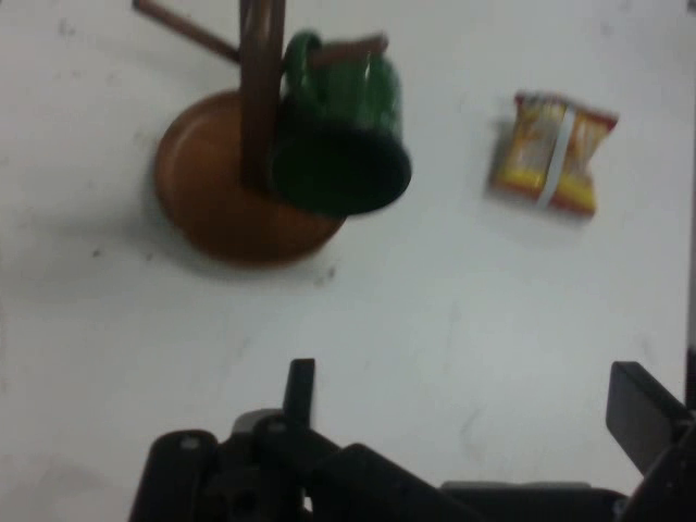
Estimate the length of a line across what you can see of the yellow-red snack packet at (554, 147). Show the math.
Real span ≈ 9.1 cm
Endpoints: (539, 204), (568, 98)
Span in pixels = √((568 - 539)² + (204 - 98)²) = 110 px
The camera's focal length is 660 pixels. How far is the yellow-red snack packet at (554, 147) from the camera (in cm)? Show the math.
Distance from the camera = focal length × real span / span in pixels = 660 × 9.1 / 110 = 54.6 cm
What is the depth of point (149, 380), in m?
0.434
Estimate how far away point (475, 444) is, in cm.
45.1
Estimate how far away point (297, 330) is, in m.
0.463
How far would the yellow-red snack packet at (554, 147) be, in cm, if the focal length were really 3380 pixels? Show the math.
Distance from the camera = focal length × real span / span in pixels = 3380 × 9.1 / 110 = 279.6 cm
